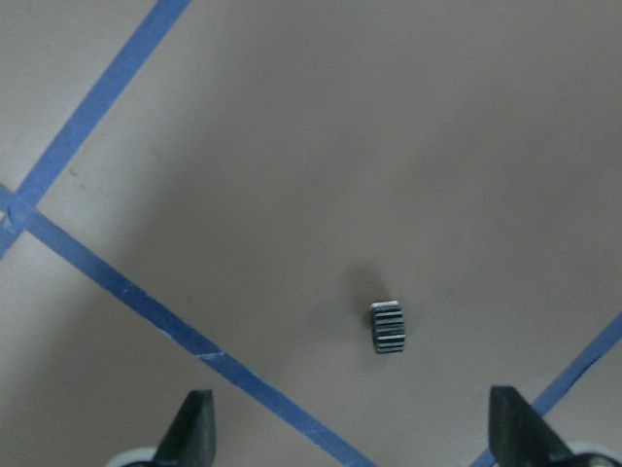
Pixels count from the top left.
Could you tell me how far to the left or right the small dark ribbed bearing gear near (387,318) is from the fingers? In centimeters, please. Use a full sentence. The left/right gap between the gripper fingers and the small dark ribbed bearing gear near (387,318) measures 2.0 cm right.
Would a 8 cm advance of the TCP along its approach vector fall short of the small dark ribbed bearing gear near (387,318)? No.
